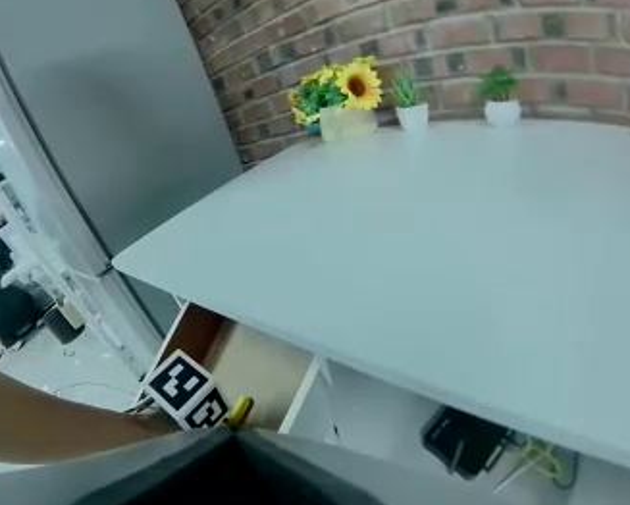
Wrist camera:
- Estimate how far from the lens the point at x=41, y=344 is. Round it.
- Approx. 148 cm
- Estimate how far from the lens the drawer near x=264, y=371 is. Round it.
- Approx. 46 cm
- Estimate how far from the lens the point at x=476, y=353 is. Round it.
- Approx. 15 cm
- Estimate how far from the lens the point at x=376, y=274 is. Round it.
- Approx. 23 cm
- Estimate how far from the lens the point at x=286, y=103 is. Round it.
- Approx. 75 cm
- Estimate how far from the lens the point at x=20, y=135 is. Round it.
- Approx. 35 cm
